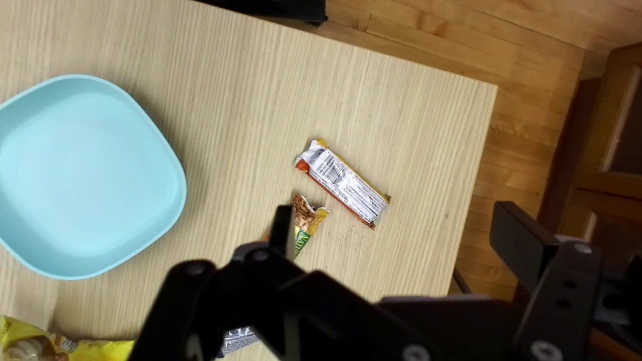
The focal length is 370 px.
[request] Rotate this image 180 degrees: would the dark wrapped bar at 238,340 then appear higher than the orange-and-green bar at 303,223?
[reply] Yes
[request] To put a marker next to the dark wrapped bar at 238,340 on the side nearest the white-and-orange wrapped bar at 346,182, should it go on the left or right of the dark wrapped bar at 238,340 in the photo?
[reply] Right
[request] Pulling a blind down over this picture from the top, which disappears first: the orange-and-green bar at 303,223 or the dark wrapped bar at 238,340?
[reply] The orange-and-green bar
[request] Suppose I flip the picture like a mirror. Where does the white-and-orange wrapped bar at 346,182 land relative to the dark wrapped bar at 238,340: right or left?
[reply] Left
